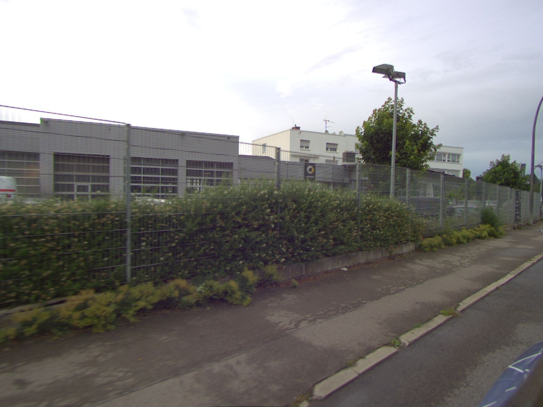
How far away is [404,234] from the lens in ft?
29.0

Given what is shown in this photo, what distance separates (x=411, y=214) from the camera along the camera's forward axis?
8.91m

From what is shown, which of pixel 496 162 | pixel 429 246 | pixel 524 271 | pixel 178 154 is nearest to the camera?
pixel 524 271

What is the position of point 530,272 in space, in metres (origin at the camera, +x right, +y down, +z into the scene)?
(5.49, 1.41, 7.59)

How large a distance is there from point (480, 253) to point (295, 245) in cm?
634

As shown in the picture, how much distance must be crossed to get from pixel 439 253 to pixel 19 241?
29.4 feet

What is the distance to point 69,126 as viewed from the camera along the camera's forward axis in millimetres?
23272

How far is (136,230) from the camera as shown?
13.2 feet

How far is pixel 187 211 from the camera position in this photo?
449 cm

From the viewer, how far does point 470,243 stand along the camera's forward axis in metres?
11.3

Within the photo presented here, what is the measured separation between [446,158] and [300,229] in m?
66.2

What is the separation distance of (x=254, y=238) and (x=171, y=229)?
4.35 ft

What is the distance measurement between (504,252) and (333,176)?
247 inches

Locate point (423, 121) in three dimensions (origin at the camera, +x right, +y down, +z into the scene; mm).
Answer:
(5717, -3007, 13151)

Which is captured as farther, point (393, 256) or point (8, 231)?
point (393, 256)

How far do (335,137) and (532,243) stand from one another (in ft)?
131

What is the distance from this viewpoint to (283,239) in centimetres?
560

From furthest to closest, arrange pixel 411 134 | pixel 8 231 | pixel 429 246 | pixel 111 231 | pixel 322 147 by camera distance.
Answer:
pixel 322 147 → pixel 411 134 → pixel 429 246 → pixel 111 231 → pixel 8 231

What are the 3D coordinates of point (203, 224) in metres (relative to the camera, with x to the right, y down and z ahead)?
(-0.94, 0.27, 4.61)

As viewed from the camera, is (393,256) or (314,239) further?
(393,256)

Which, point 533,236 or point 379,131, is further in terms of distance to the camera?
point 533,236

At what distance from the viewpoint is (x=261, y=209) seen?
5.31 metres

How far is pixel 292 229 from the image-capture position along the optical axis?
567 centimetres
